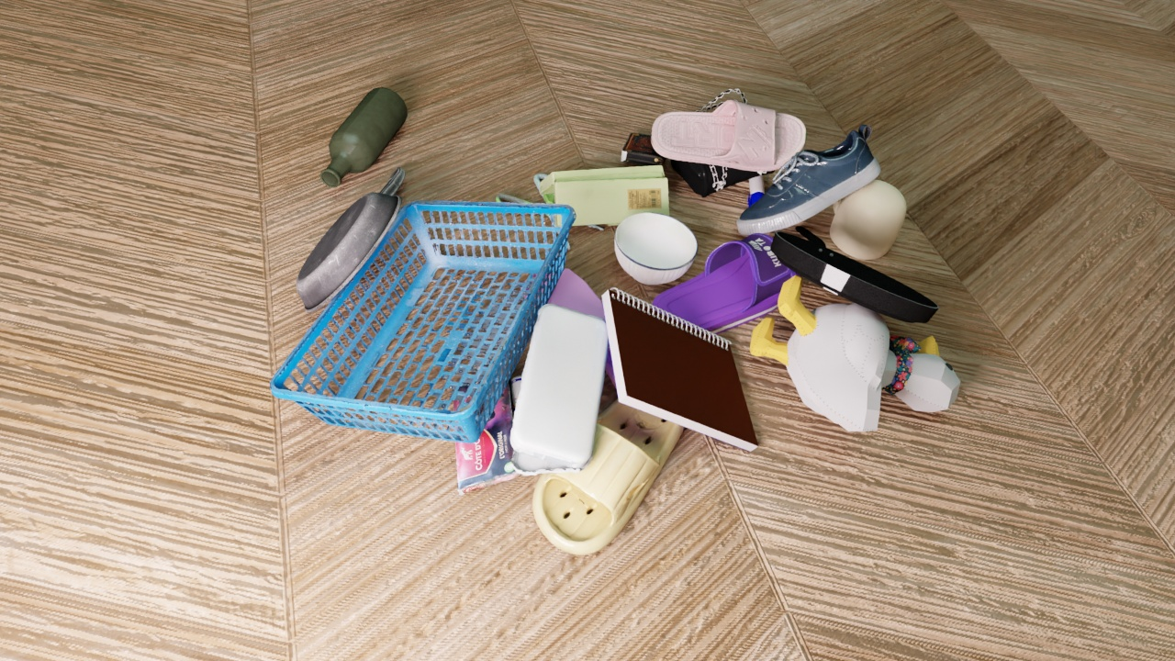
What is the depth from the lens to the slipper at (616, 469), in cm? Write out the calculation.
Opposite edges: (678, 424), (556, 548)
True span parallel to the image plane: about 19.8 cm
Span in pixels = sqrt((678 - 556)^2 + (548 - 424)^2) = 174 px
Focal length: about 840 px
Depth = focal length * true span / span in pixels = 840 * 19.8 / 174 = 95.6 cm
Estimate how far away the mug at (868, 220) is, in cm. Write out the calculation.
Opposite edges: (874, 180), (873, 259)
True span parallel to the image plane: about 12.2 cm
Span in pixels = sqrt((874 - 873)^2 + (259 - 180)^2) = 79 px
Depth = focal length * true span / span in pixels = 840 * 12.2 / 79 = 129.7 cm
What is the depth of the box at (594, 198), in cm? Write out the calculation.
Opposite edges: (542, 199), (669, 191)
True span parallel to the image plane: about 19.4 cm
Span in pixels = sqrt((669 - 542)^2 + (199 - 191)^2) = 127 px
Depth = focal length * true span / span in pixels = 840 * 19.4 / 127 = 128.3 cm
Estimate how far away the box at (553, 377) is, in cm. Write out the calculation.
Opposite edges: (568, 309), (540, 472)
True span parallel to the image plane: about 18.7 cm
Span in pixels = sqrt((568 - 540)^2 + (472 - 309)^2) = 165 px
Depth = focal length * true span / span in pixels = 840 * 18.7 / 165 = 95.2 cm
